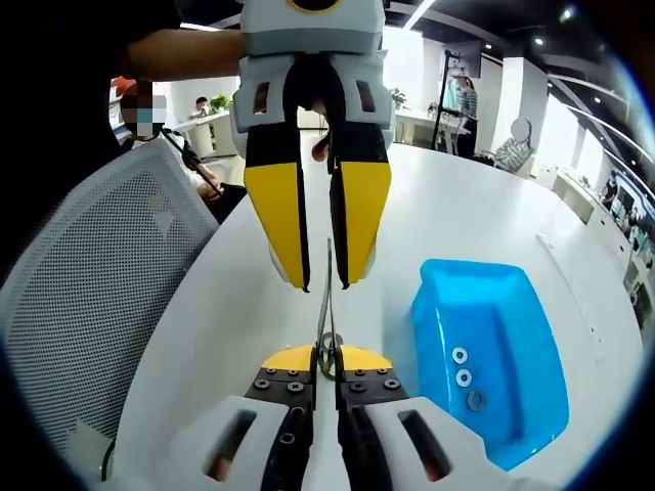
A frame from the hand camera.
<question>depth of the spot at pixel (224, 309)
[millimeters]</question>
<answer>180 mm.</answer>
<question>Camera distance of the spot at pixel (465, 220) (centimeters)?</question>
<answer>30.3 cm.</answer>
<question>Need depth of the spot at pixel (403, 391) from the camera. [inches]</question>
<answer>2.5 in.</answer>
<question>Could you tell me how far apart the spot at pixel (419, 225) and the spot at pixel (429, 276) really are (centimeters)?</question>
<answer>15.8 cm.</answer>
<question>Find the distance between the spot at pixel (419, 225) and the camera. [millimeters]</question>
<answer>284 mm.</answer>
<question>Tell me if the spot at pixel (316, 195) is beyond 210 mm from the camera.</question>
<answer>Yes.</answer>
